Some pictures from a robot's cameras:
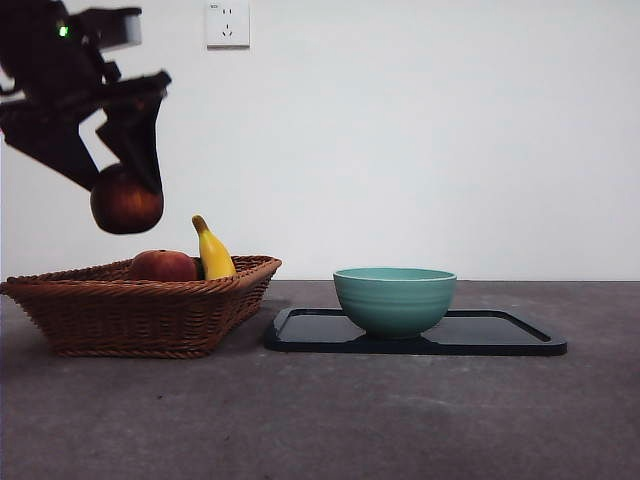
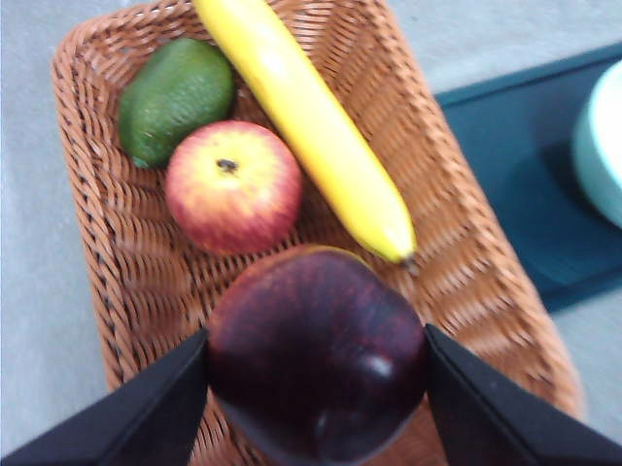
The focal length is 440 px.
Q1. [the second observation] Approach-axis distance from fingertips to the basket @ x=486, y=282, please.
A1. Roughly 9.5 centimeters ahead of the tips.

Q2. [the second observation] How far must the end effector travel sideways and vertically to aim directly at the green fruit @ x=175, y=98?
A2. Go 8.0 centimeters left and 5.5 centimeters up.

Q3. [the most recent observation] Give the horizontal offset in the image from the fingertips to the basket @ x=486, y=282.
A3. Best guess: 8.3 centimeters right.

